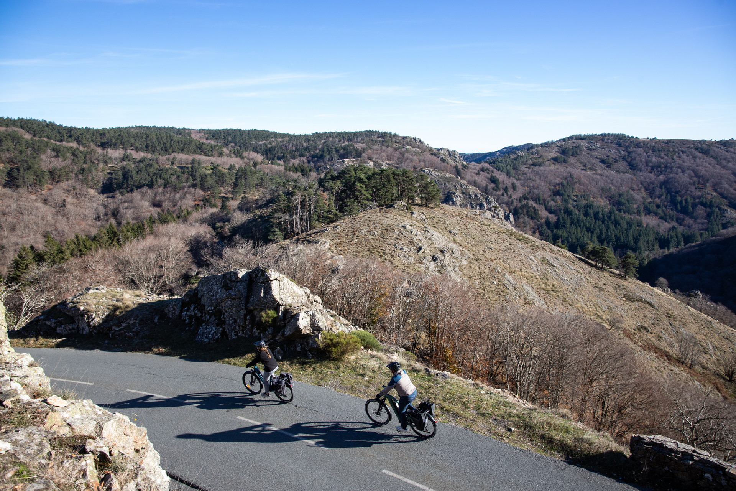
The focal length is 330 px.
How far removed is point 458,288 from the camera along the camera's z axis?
35000 mm

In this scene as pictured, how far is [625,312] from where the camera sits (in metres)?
54.1

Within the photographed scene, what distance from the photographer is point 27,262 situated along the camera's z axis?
43.5 metres

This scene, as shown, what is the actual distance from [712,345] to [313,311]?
66720mm

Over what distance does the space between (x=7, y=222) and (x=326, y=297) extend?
286 ft

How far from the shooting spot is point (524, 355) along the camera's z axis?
24.9m

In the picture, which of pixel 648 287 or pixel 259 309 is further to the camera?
pixel 648 287

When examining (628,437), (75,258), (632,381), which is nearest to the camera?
(628,437)

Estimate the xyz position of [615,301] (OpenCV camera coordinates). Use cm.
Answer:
(4187, 945, 5669)

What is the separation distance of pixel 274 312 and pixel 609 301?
198ft

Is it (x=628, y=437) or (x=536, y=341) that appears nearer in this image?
(x=628, y=437)

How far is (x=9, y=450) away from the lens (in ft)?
15.5

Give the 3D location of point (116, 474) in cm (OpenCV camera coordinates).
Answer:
(-406, 370, 541)

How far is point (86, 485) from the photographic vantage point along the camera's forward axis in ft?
15.9

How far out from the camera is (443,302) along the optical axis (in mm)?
28281

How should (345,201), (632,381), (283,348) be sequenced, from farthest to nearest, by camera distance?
(345,201) > (632,381) > (283,348)

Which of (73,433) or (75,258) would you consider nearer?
(73,433)

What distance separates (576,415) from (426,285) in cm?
1616

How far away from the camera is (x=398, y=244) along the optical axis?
5084 cm

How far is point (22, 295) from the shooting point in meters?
25.7

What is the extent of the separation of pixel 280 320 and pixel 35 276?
36.6m

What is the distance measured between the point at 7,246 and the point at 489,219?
95471 mm

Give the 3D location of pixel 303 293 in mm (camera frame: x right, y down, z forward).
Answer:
(-3479, 2586, 18125)
